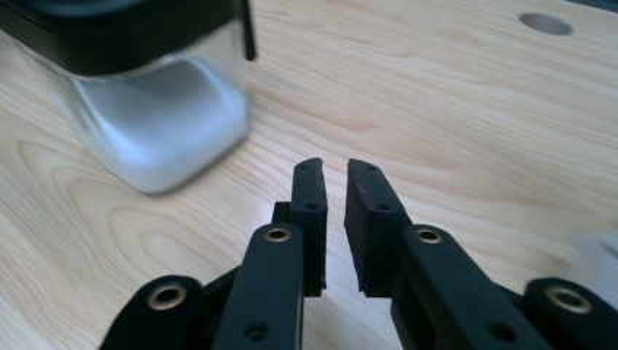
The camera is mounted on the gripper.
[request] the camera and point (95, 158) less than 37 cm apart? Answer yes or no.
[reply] yes
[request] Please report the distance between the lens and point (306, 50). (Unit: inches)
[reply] 9.8 in
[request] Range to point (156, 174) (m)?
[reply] 0.145 m
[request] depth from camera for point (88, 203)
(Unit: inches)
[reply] 5.7 in
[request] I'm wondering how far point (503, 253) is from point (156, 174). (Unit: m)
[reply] 0.162 m
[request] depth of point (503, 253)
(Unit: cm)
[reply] 14.3 cm
